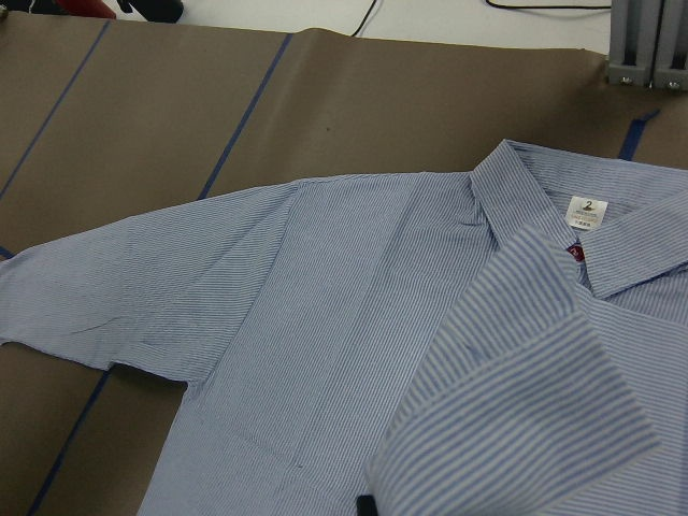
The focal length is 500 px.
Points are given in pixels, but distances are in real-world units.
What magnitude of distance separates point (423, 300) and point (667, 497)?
202 mm

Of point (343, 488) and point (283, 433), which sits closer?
point (343, 488)

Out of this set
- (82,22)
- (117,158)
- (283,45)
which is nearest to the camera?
(283,45)

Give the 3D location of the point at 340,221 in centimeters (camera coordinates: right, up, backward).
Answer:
(-0.5, 3.3, -47.1)

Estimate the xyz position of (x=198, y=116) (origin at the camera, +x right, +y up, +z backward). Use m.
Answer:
(-0.183, 0.175, -0.620)

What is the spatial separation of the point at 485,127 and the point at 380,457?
0.359m

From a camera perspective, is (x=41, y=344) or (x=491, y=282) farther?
(x=41, y=344)

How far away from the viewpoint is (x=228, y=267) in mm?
508

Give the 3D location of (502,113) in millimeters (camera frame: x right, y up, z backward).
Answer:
(139, 126, -439)

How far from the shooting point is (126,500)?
46.3 cm

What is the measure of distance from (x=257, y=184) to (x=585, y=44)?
1.277 feet

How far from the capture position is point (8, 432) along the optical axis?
22.16 inches

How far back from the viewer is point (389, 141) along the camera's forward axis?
482 millimetres

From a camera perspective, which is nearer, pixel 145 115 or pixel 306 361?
pixel 306 361

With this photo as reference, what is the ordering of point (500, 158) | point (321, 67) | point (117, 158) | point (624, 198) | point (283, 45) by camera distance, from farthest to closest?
point (117, 158) > point (283, 45) > point (321, 67) > point (500, 158) > point (624, 198)

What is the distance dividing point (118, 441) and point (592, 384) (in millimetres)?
476

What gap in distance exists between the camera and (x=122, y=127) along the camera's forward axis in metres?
0.684

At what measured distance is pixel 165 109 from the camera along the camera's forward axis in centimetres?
65.6

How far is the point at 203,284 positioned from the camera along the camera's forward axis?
51.2 cm

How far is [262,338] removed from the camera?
0.461 metres

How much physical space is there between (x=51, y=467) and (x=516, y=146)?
1.833 feet

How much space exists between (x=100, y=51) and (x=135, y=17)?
18.6cm

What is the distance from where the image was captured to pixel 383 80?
1.682 feet
